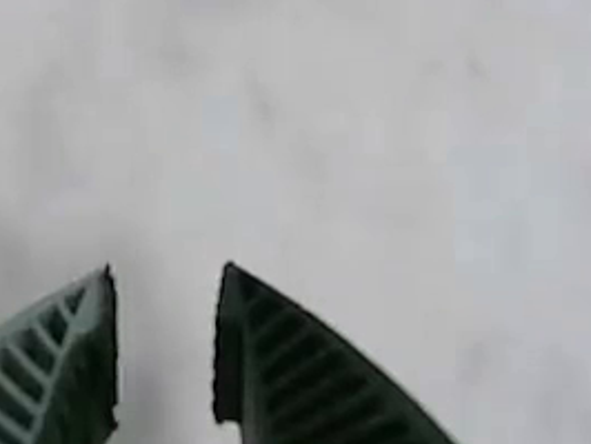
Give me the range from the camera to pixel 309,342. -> 11.6 centimetres
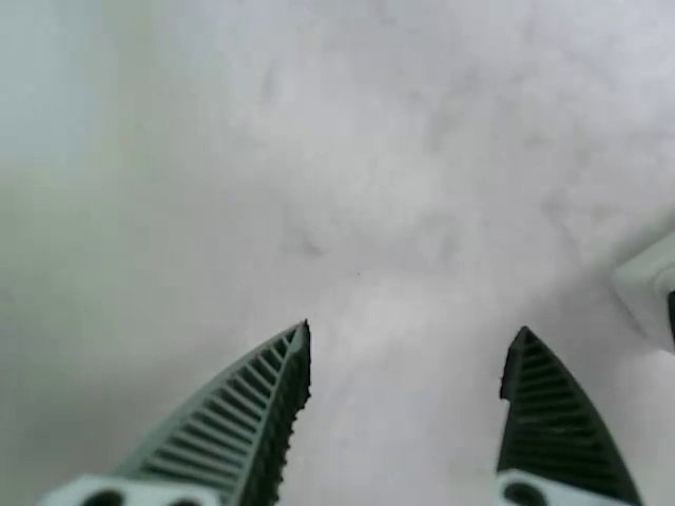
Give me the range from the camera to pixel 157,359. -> 14.8 centimetres
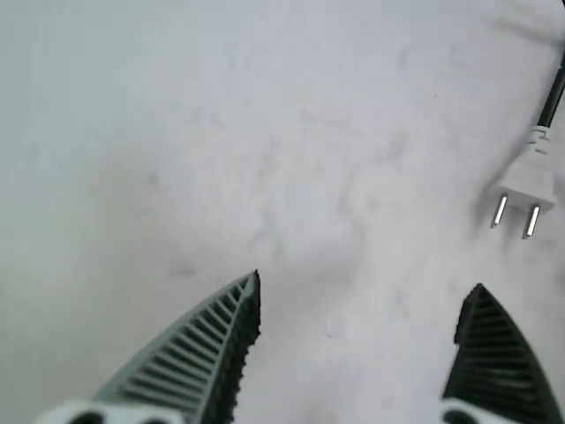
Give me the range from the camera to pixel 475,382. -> 8.1 centimetres
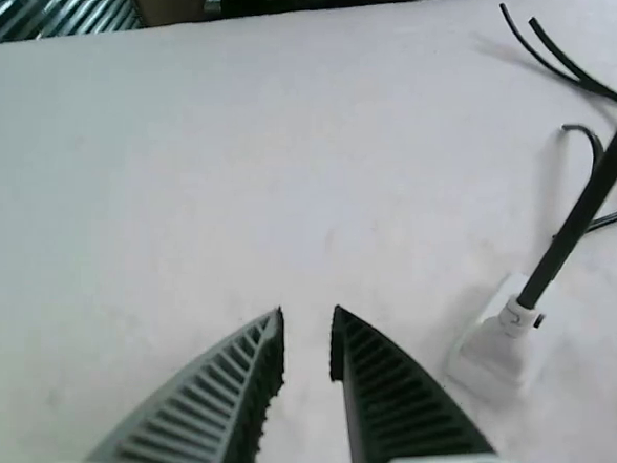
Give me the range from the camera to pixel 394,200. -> 21.8 centimetres
